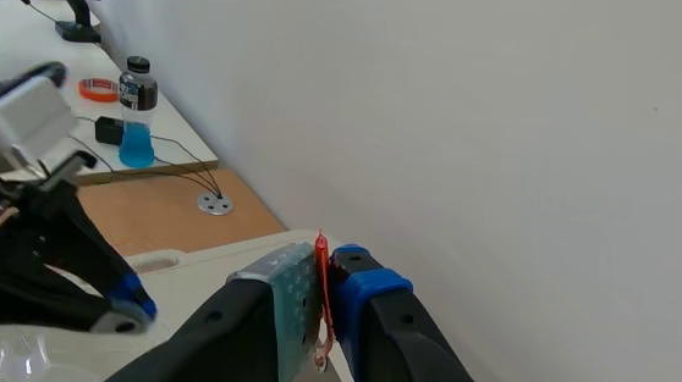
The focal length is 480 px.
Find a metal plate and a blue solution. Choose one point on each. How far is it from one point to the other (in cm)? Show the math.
Metal plate: pixel (213, 205), depth ≈ 99.1 cm
Blue solution: pixel (137, 154), depth ≈ 99.1 cm
Difference in the image plane ≈ 19.3 cm
Depth difference = 99.1 − 99.1 = 0.0 cm
Straight-line distance = √(difference in the image plane² + depth difference²) = √(19.3² + 0.0²) = 19.3 cm
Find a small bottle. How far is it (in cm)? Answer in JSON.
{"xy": [137, 84], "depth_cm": 88.1}
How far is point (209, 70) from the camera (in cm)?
107.3
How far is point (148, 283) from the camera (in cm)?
51.8
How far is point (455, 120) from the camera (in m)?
0.643
